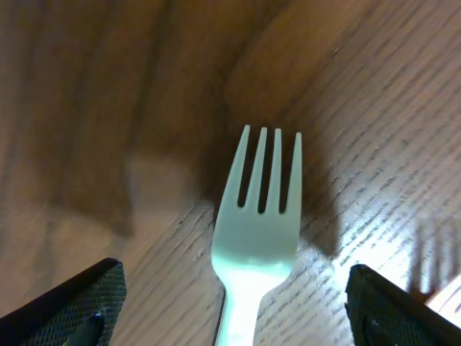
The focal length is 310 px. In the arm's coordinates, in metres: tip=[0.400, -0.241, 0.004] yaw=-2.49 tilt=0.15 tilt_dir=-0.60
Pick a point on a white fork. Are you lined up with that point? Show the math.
White fork: pixel (254, 246)
Going straight down, the gripper lands at: (233, 281)
Offset right in the image ≈ 0.006 m
Offset up in the image ≈ 0.012 m
Image right, in the arm's axes = (cos(yaw), sin(yaw)) = (cos(-2.49), sin(-2.49)) = (-0.795, -0.606)
Image up, in the arm's axes = (-sin(yaw), cos(yaw)) = (0.606, -0.795)
Move = offset right × image right + offset up × image up = 0.006 × (-0.795, -0.606) + 0.012 × (0.606, -0.795) = (0.003, -0.013) m
Goal = tip + move = (0.400, -0.241) + (0.003, -0.013) = (0.403, -0.254) m
Length of the move = √(0.003² + (-0.013)²) = 0.013 m
Lined up (within 0.02 m)? 0.013 < 0.02, so yes
